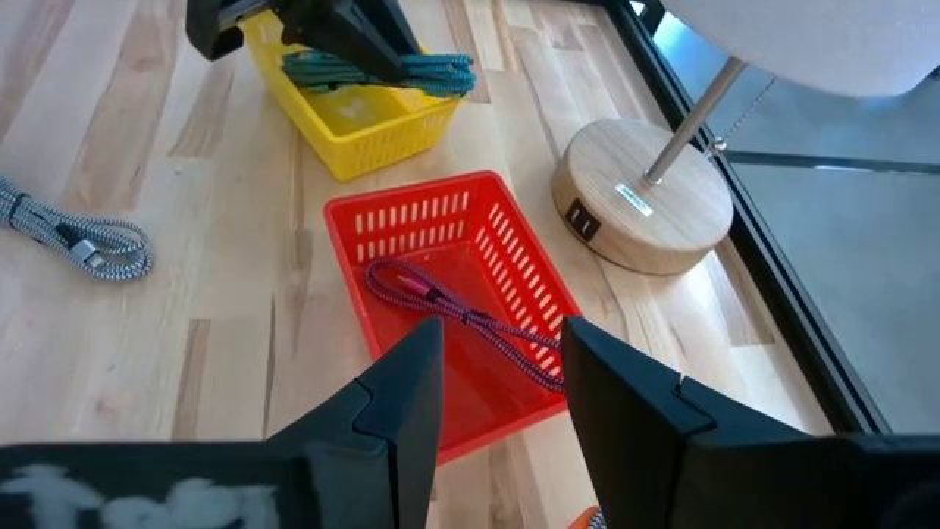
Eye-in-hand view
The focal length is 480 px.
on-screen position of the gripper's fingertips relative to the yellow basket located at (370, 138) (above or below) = Below.
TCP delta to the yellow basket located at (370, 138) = 78mm to the left, 19mm up and 242mm forward.
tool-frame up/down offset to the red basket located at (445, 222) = 31mm down.
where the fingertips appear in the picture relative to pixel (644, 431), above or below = Above.
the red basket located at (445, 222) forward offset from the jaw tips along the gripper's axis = 208mm.
